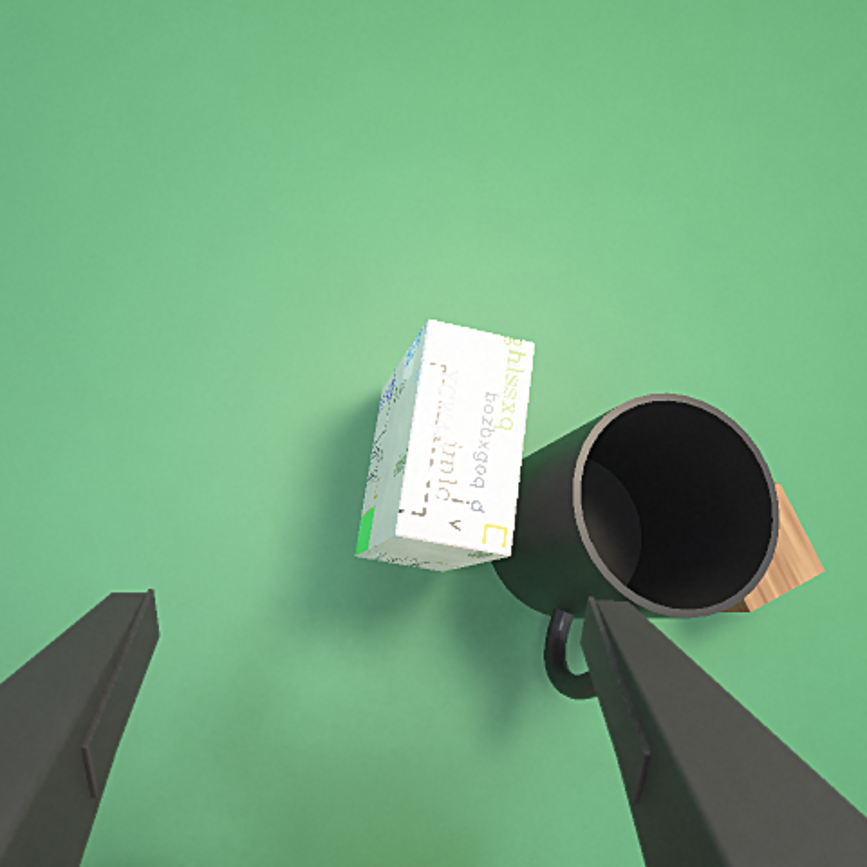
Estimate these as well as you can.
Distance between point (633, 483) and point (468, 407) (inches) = 5.6 inches
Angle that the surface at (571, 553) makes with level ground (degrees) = 90°
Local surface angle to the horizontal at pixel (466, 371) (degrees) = 0°
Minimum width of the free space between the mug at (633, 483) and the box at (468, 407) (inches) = 0.7 inches
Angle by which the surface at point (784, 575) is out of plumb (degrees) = 90°
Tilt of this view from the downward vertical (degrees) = 19°
